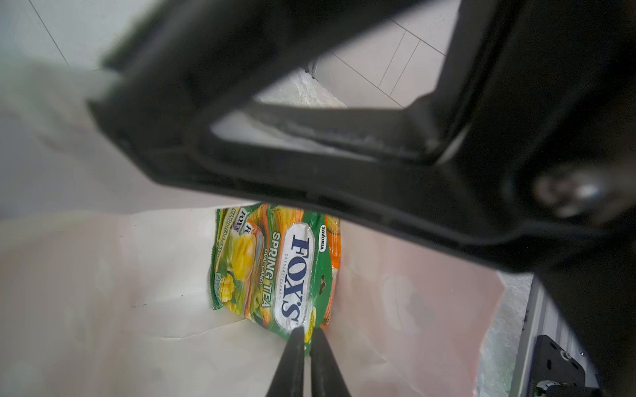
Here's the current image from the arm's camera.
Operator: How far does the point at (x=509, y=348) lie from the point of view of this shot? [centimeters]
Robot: Roughly 35.0 cm.
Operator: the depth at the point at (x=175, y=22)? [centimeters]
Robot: About 3.4 cm.
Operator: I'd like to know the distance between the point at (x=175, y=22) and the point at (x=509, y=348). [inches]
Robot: That's roughly 20.4 in.
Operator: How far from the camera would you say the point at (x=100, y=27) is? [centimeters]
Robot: The camera is 32.5 cm from the point at (x=100, y=27).
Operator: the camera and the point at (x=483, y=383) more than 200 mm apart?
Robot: yes
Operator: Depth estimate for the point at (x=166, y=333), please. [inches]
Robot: Close to 10.1 in.
